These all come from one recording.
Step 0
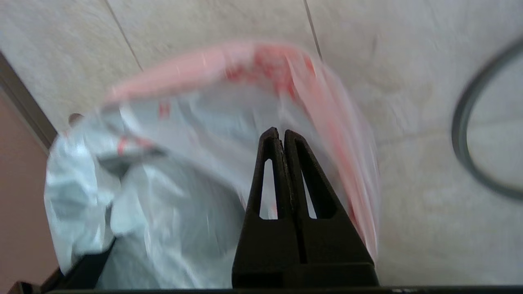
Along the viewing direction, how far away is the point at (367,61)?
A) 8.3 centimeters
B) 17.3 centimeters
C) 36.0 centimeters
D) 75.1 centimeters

C

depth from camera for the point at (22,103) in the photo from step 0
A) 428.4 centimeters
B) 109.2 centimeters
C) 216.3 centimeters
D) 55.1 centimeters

D

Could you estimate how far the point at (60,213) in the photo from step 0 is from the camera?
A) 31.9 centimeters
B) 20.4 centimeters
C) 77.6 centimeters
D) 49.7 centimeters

B

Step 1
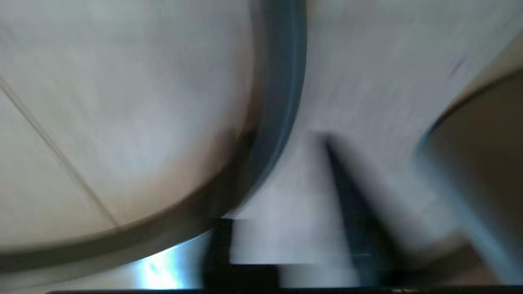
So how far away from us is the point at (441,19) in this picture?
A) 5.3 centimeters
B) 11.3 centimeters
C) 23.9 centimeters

B

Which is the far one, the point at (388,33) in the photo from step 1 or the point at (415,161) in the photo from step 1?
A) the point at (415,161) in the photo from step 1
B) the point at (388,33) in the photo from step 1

A

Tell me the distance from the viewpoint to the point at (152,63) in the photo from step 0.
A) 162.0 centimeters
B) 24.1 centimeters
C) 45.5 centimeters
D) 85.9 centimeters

C

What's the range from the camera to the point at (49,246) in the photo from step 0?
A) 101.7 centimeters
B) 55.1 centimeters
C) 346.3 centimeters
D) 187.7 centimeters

B

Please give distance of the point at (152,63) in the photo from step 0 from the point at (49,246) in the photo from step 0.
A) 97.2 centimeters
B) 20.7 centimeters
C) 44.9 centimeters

C

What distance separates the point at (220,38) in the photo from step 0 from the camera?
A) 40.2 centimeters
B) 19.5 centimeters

A

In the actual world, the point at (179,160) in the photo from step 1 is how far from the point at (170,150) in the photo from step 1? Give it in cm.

0.7 centimeters

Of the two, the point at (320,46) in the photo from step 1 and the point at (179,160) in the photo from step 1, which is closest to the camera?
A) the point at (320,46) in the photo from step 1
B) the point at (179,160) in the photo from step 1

A

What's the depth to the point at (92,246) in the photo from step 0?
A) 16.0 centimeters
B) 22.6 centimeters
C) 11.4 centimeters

B

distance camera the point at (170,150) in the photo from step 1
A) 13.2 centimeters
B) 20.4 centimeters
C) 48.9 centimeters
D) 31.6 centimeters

A

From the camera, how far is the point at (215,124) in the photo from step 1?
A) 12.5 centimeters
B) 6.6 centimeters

A

